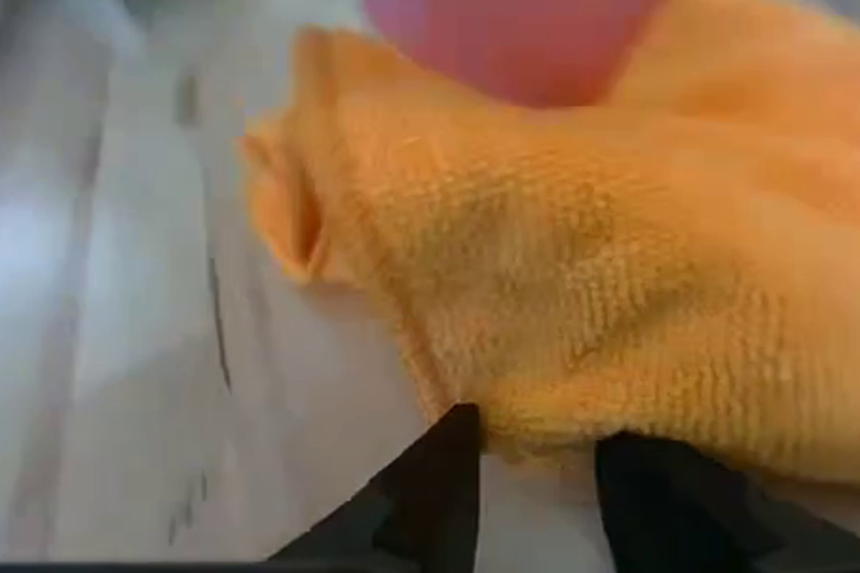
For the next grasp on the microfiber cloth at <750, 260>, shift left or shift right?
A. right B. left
A
